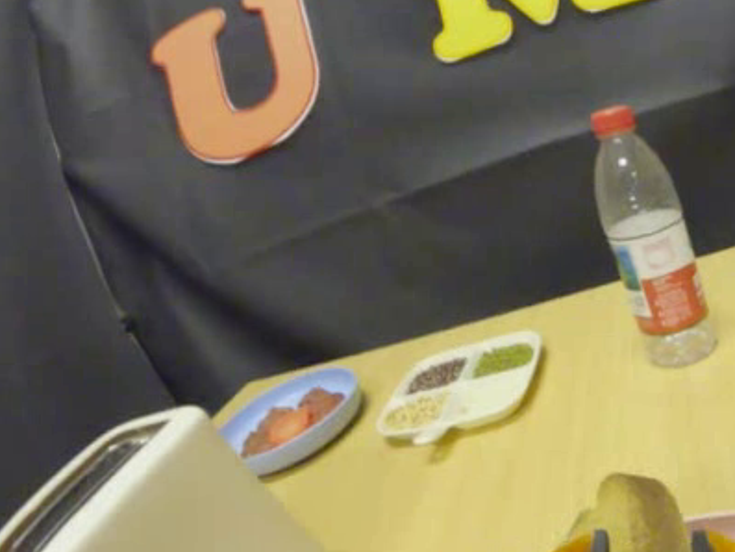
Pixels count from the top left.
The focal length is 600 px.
- The white divided tray at (461, 388) vs the small blue dish at (293, 417): is the first one nearer the camera? Write 1 for yes and 0 for no.
- 1
- I'd like the distance from the camera to the surface at (365, 152). (in cm)
- 85.0 cm
- what is distance of the surface at (608, 321) to the camera
(in cm)
- 57.0 cm
